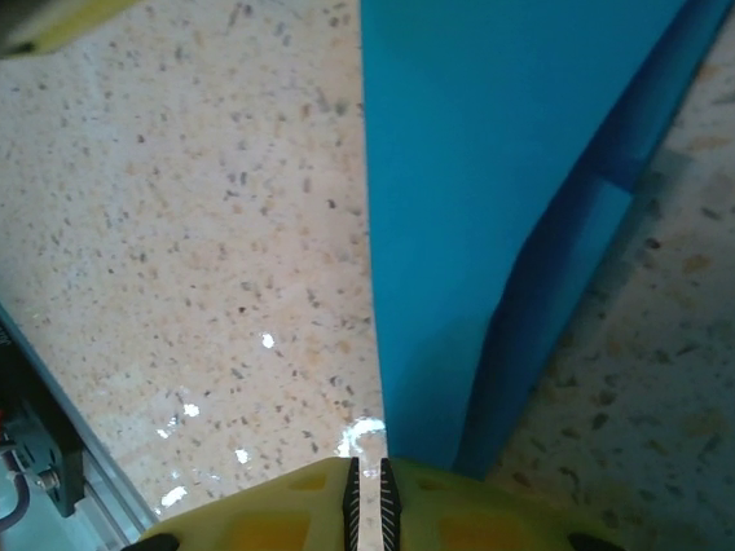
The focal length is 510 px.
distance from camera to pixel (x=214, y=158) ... 11 cm
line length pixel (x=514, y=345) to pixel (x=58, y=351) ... 23 cm
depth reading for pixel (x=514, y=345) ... 7 cm
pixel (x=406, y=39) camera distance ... 7 cm
